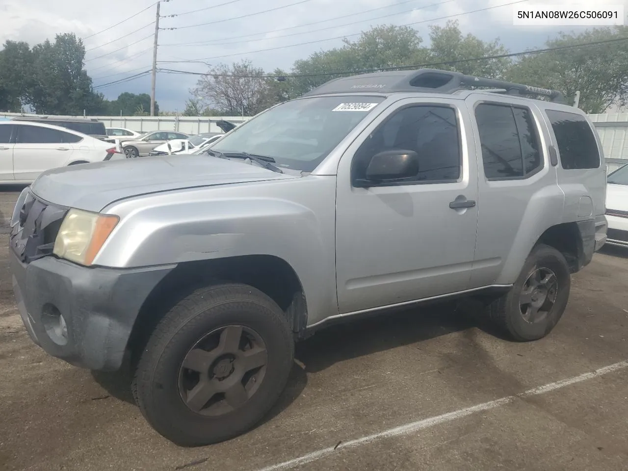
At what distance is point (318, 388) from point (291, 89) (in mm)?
52239

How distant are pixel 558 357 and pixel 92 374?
3.42 m

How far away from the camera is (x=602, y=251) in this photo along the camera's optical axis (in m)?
8.75

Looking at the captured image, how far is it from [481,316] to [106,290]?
3167 millimetres

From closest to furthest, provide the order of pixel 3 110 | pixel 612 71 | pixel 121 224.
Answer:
pixel 121 224
pixel 612 71
pixel 3 110

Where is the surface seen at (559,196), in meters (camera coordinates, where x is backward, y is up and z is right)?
(-4.34, 0.31, 1.94)

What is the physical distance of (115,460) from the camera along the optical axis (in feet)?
8.77

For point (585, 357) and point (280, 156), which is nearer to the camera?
point (280, 156)

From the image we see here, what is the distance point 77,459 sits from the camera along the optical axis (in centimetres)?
267

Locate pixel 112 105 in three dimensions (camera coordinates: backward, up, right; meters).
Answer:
(-75.88, 17.98, -27.79)

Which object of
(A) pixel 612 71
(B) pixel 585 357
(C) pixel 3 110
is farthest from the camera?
(C) pixel 3 110

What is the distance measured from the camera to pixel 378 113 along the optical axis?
11.3 ft

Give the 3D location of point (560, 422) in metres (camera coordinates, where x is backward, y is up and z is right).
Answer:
(-3.31, -1.12, 1.48)

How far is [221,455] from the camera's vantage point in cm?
277

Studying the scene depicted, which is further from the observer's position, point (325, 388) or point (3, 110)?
point (3, 110)

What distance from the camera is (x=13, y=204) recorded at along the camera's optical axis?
10.2 meters

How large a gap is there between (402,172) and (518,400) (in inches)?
66.4

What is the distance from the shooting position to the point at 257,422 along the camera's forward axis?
302 cm

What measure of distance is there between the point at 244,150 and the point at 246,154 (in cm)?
20

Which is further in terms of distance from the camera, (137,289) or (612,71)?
(612,71)

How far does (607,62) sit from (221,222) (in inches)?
1655

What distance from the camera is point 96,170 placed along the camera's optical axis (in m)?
3.18

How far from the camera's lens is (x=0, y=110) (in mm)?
54219
